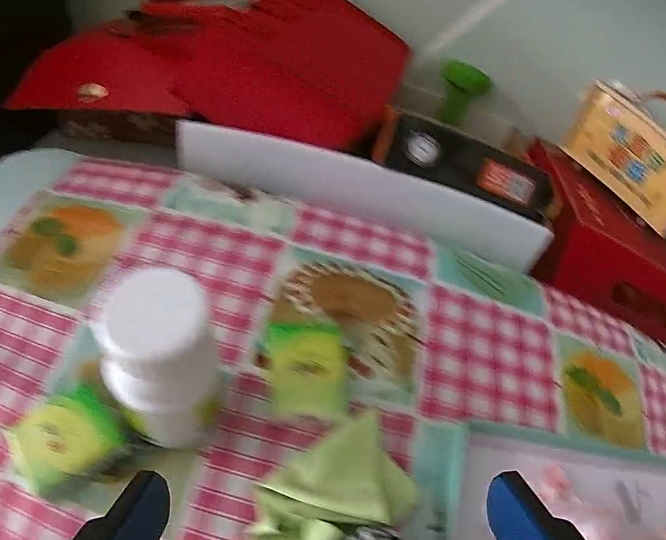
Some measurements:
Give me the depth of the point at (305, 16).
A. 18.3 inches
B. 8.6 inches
A
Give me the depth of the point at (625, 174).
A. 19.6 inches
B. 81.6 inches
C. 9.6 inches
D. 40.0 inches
A
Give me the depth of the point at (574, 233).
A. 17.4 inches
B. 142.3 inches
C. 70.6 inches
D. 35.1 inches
A
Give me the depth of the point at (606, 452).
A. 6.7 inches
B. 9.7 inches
B
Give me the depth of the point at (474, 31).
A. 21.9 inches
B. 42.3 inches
A
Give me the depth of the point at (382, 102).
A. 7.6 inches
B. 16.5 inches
B
